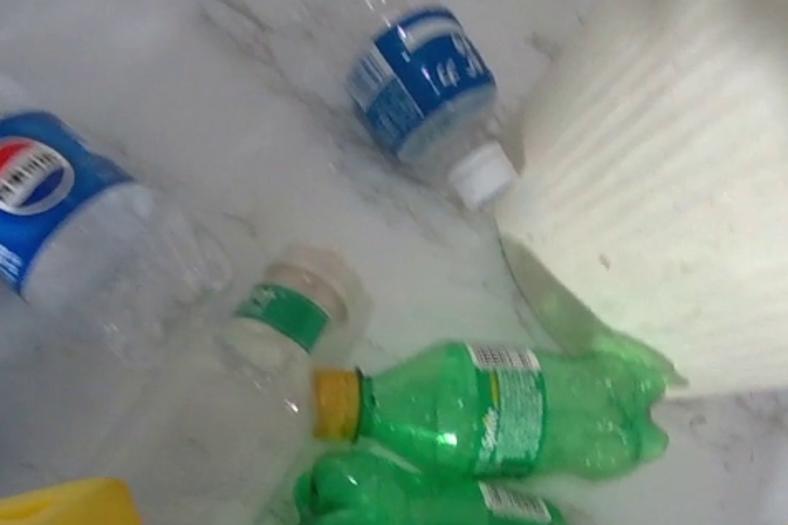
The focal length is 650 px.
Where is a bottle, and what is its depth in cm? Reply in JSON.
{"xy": [464, 409], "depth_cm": 26.3}
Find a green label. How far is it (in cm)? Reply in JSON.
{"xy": [287, 310], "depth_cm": 25.4}
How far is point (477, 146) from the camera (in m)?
0.314
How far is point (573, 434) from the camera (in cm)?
28.0
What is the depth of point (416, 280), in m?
0.330
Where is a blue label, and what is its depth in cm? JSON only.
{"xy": [4, 189], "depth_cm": 20.6}
